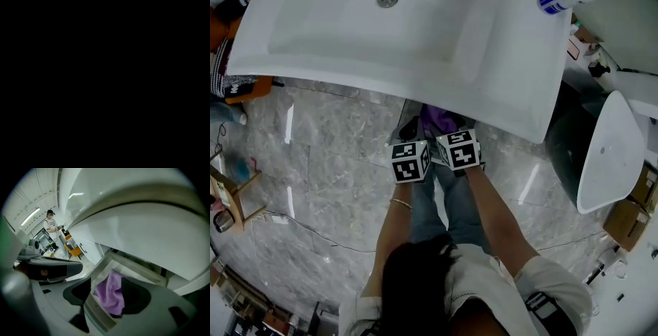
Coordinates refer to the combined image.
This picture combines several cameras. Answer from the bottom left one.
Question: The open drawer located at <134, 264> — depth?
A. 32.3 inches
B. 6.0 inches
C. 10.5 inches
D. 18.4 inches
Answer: B

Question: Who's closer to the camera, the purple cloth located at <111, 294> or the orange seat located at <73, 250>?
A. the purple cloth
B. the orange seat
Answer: A

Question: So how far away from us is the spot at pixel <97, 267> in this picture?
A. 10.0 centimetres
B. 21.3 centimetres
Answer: B

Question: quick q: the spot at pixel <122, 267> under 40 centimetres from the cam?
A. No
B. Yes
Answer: B

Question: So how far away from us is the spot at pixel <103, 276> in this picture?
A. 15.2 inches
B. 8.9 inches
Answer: B

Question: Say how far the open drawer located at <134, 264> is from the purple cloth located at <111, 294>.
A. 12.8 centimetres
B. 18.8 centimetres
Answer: A

